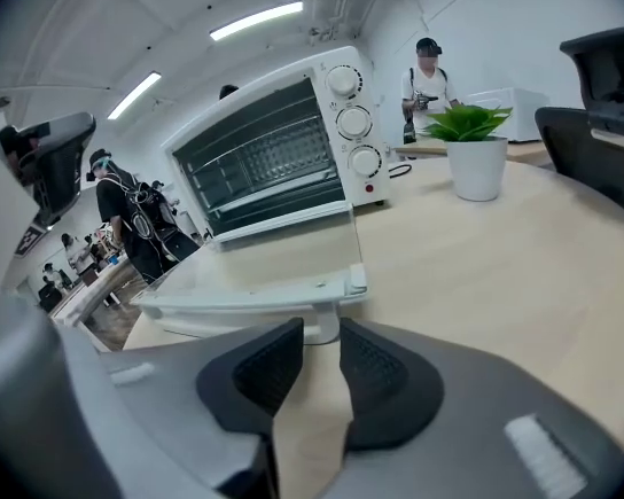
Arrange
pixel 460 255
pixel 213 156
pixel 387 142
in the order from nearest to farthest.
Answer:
pixel 460 255
pixel 213 156
pixel 387 142

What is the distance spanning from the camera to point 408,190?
347 mm

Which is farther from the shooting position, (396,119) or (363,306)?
(396,119)

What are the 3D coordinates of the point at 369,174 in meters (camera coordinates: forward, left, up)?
(0.265, -0.098, 0.126)

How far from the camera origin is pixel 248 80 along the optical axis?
95.77 inches

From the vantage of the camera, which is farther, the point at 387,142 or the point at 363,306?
the point at 387,142

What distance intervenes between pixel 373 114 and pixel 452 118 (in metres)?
0.135

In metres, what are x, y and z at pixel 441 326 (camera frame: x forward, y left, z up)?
(0.108, -0.097, -0.061)

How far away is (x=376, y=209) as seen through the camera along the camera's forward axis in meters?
0.323

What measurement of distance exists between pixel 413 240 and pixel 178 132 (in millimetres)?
467

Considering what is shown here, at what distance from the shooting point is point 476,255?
0.461 ft

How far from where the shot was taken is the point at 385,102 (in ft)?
8.464

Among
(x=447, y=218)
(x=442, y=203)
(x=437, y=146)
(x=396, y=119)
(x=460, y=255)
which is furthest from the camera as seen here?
(x=396, y=119)

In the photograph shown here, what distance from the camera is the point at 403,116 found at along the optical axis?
2317 millimetres

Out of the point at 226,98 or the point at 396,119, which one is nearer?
the point at 226,98

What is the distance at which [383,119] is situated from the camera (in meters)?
2.974

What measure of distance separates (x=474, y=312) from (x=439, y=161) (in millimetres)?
642

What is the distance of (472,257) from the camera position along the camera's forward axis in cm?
14.1

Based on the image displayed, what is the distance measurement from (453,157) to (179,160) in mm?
554

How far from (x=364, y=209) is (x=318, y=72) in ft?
0.861

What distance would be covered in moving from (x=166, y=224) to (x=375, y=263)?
5.118ft

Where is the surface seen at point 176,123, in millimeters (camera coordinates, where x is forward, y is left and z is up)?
(2707, 3107, 2716)

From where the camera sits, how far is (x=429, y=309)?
4.90 inches
